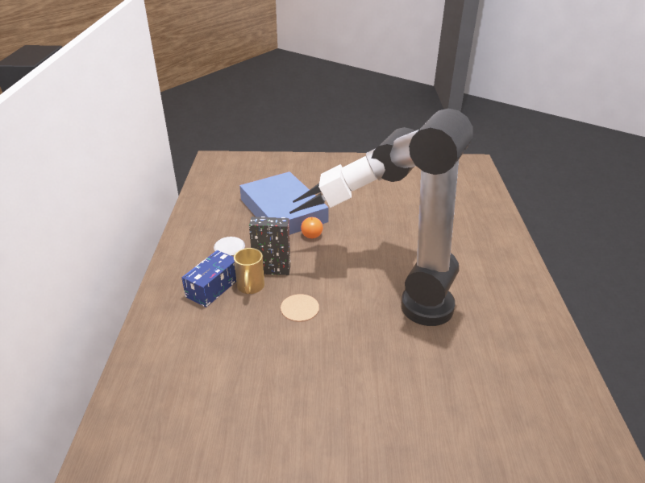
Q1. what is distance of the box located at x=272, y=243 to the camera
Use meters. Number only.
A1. 1.38

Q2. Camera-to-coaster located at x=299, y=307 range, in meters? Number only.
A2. 1.33

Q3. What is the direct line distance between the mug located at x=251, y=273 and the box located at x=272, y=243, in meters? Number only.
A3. 0.10

